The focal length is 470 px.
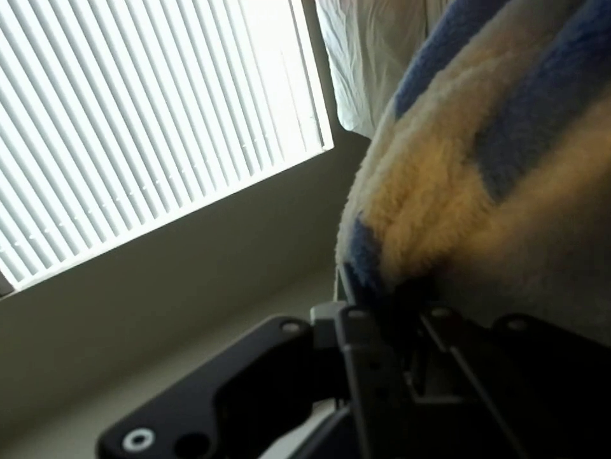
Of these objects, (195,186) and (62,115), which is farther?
(195,186)

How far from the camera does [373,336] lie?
0.117 metres

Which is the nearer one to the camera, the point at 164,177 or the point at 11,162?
the point at 11,162

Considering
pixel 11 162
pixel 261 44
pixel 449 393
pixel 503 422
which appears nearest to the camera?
pixel 503 422

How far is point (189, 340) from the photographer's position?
1.818 metres

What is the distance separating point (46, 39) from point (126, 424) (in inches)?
53.47

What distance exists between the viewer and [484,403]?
0.293 ft

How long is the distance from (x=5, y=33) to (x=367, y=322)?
1352 mm

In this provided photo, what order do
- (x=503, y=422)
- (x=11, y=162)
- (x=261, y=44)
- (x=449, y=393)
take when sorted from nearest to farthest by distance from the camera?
(x=503, y=422) → (x=449, y=393) → (x=11, y=162) → (x=261, y=44)

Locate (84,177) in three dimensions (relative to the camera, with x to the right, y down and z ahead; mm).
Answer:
(-649, -152, 1353)

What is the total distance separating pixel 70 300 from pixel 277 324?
1.566 metres

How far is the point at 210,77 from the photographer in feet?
4.655

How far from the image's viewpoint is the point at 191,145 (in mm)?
1481

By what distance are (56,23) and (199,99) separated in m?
0.419

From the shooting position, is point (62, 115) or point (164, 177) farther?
point (164, 177)

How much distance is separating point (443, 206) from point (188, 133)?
4.466 feet

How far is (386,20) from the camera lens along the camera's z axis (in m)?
1.108

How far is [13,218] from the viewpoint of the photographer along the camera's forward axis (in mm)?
1306

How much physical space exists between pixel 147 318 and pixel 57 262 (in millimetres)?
385

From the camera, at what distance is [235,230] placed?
5.671 feet

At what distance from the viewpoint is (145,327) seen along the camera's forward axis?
5.511 ft

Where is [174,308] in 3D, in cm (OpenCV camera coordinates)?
(-48.8, 29.5, 171.6)

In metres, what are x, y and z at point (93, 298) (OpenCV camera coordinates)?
(-0.702, 0.227, 1.521)
